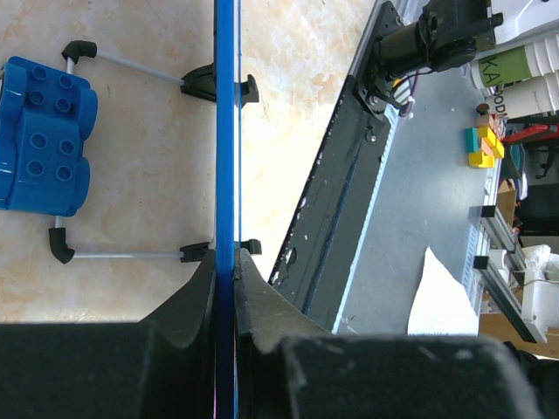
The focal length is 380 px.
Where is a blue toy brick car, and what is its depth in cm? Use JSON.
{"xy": [37, 166], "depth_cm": 21.7}
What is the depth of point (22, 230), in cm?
24.4
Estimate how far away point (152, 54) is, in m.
0.313
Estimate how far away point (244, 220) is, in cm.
37.2
